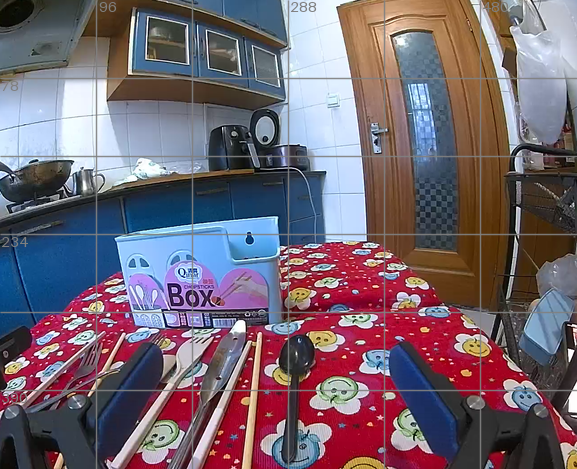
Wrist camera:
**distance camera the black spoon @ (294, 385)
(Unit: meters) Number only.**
0.167

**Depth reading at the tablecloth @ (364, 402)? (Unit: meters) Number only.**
0.148

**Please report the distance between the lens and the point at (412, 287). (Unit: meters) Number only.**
0.332

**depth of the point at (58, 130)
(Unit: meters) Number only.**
0.872

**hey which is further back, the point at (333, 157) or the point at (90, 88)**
point at (333, 157)

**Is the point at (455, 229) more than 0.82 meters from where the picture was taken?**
yes

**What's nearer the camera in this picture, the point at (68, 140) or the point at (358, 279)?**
point at (358, 279)

